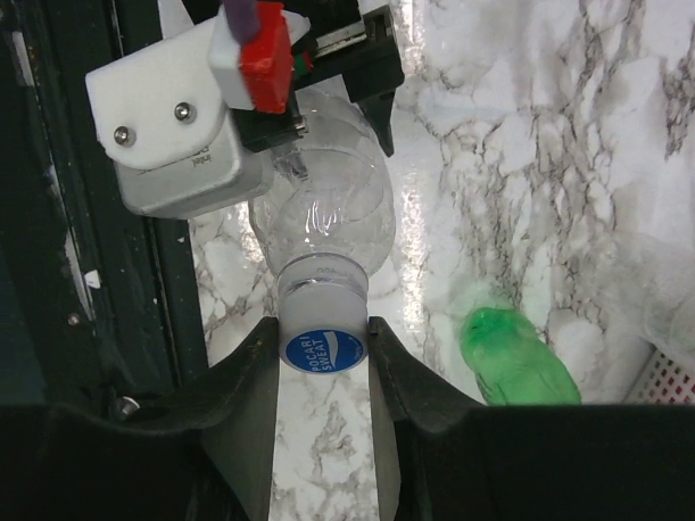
- Report the depth value at the point at (686, 41). Round it.
- It's roughly 31 cm from the lens.
- Estimate the distance between the camera and the point at (688, 60). Round it.
- Roughly 32 cm.
- Which of the point at (315, 228) and the point at (482, 206) is at the front, depth-wise?
- Going with the point at (315, 228).
- The point at (630, 247) — depth? Round it.
- The camera is 35 cm from the point at (630, 247).
- Could you tell me how far apart the point at (315, 228) and the point at (686, 41) really are? Round it.
- About 33 cm.
- Figure out whether the point at (338, 206) or the point at (399, 106) is nearer the camera.
- Should be the point at (338, 206).
- What is the Euclidean distance between the point at (630, 247) and the point at (399, 106)? Round it.
- Around 21 cm.
- Distance between the point at (338, 206) and the point at (688, 60) please
Round it.
- Roughly 32 cm in a straight line.
